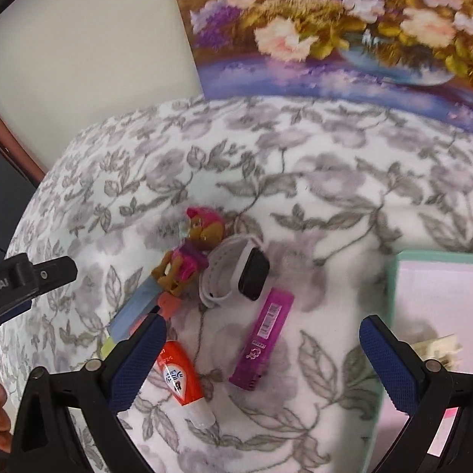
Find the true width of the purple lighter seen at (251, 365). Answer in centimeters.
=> 1.9 centimeters
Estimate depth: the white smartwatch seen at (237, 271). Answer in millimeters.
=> 163 millimeters
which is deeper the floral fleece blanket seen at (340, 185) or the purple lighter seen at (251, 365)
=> The floral fleece blanket
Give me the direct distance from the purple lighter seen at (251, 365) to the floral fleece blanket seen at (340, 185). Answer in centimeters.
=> 17.2 centimeters
